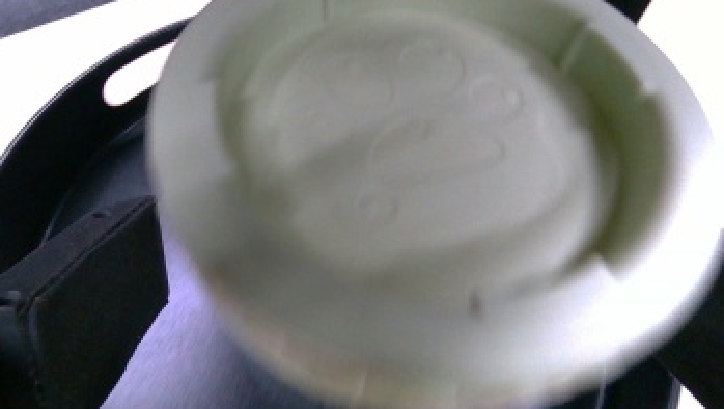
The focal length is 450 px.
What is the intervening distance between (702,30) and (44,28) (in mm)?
418

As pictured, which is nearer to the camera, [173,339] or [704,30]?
[173,339]

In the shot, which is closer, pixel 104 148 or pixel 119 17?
pixel 104 148

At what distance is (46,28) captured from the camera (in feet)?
0.867

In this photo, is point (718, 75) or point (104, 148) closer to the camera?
point (104, 148)

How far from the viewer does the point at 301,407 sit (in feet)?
0.545

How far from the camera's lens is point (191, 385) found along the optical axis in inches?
6.59

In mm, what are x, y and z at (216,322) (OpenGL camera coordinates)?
(-58, -47, -179)

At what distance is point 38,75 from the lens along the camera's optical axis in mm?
244

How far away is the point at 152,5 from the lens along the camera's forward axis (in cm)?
27.9

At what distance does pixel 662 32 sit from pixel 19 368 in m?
0.360

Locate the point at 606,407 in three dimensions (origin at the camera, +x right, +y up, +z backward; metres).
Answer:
(0.090, -0.074, -0.170)

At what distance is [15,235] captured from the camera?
0.563 feet

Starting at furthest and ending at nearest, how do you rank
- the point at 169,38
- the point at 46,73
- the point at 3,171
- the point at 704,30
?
the point at 704,30 > the point at 46,73 > the point at 169,38 > the point at 3,171

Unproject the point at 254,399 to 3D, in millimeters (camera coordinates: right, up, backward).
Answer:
(-40, -72, -166)

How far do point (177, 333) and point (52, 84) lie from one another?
0.553 feet

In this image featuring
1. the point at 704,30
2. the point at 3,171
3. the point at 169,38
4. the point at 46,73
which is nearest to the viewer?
the point at 3,171

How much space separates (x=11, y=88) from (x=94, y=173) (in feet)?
0.293

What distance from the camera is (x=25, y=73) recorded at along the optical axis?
244 millimetres

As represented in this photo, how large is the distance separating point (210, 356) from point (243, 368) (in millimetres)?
14

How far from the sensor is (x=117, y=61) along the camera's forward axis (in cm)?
20.2

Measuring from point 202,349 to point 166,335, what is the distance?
0.62 inches

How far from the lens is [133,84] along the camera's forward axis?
23.3 centimetres
